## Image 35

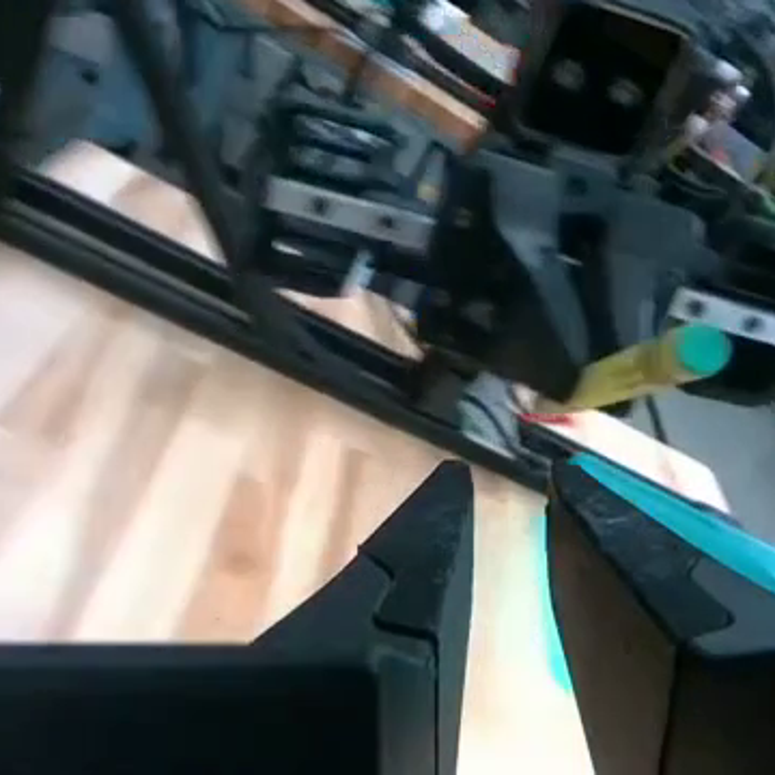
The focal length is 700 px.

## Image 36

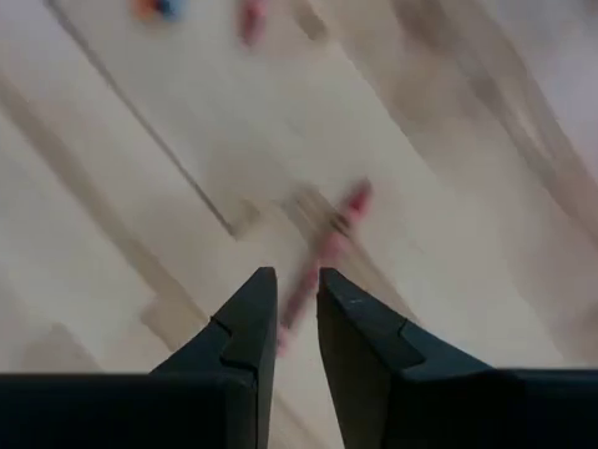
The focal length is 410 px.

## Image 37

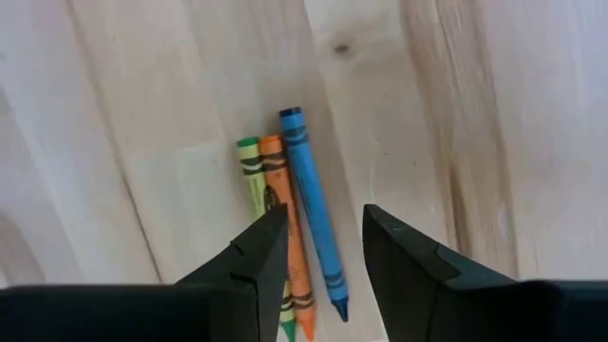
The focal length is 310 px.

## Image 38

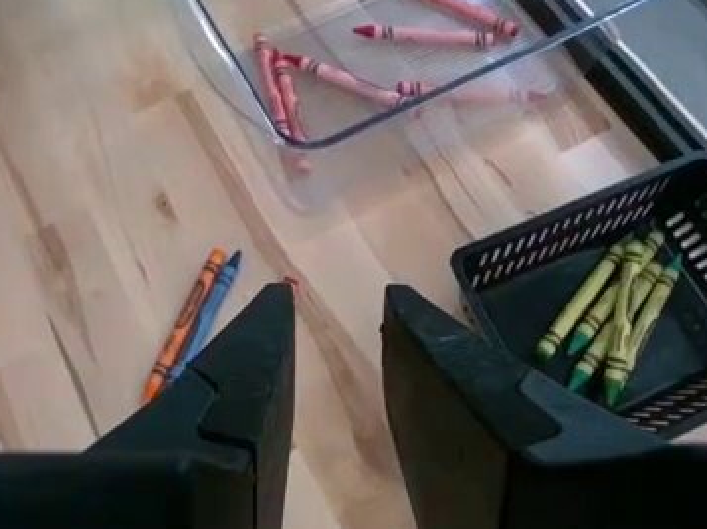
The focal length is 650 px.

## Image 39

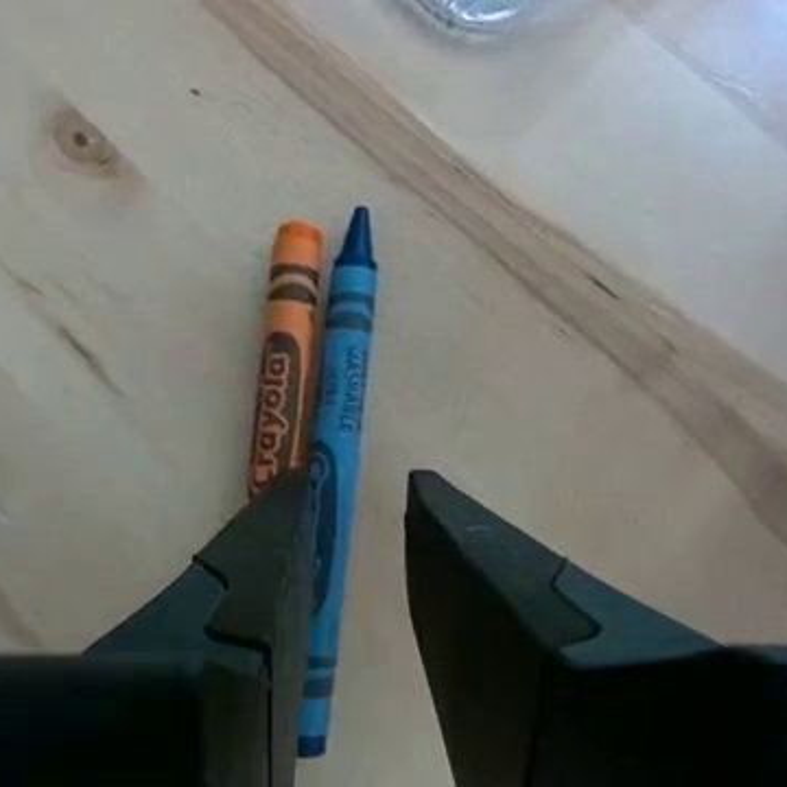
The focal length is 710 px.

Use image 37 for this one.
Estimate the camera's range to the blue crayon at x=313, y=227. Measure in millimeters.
121 mm
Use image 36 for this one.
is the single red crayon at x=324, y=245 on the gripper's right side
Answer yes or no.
Yes
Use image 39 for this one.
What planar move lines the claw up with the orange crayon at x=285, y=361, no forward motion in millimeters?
Left: 13 mm / up: 17 mm
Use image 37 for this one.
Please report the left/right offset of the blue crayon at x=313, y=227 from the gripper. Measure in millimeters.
Left: 5 mm
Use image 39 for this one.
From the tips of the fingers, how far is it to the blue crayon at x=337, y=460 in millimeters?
13 mm
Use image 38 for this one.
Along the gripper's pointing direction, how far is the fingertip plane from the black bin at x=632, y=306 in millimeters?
204 mm
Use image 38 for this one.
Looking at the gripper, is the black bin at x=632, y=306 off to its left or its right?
Right
